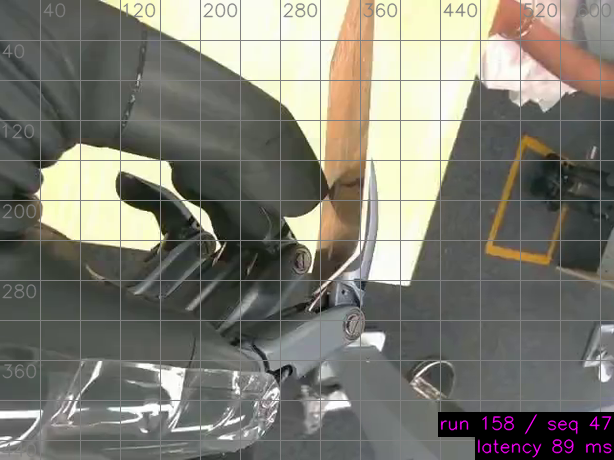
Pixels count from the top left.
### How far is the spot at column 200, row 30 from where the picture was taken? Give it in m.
0.35

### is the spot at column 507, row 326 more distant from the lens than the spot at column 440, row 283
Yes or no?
yes

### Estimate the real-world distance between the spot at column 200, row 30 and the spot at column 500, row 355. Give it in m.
2.32

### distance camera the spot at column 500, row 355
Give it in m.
2.19

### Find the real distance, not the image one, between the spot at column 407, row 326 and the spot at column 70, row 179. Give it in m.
1.61

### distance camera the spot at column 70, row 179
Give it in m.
0.33

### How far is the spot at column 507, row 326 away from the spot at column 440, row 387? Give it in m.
0.55

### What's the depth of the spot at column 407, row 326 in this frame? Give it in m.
1.75

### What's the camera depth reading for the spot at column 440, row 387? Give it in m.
1.94

